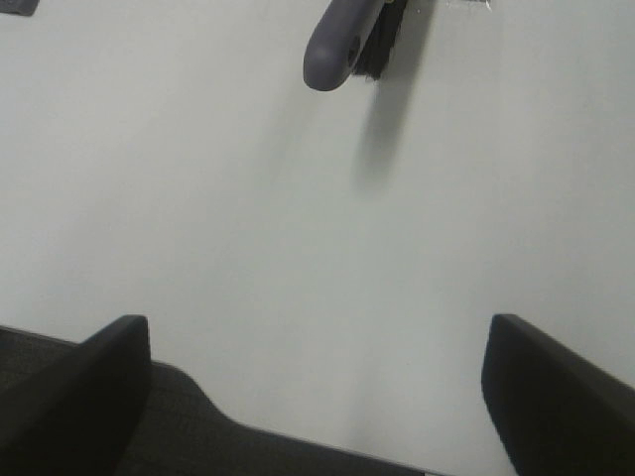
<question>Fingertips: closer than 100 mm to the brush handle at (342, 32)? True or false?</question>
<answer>False.</answer>
